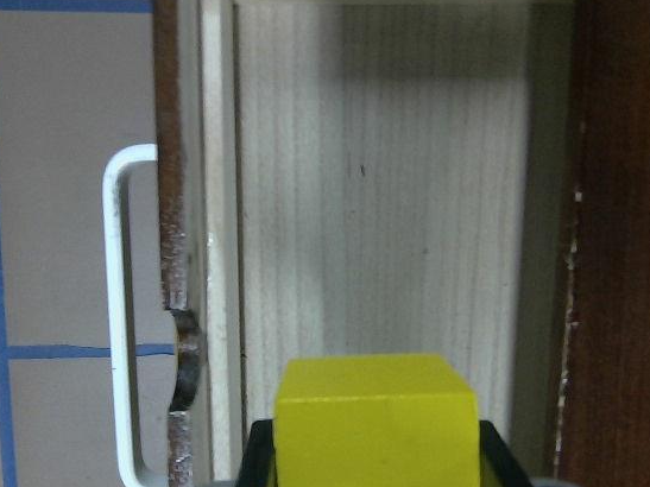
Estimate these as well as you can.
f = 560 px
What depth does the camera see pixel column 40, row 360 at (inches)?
16.3 inches
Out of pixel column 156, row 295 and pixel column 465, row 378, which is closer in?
Pixel column 465, row 378
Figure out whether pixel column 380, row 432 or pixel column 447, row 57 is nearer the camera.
Pixel column 380, row 432
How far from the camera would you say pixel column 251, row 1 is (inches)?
10.3 inches
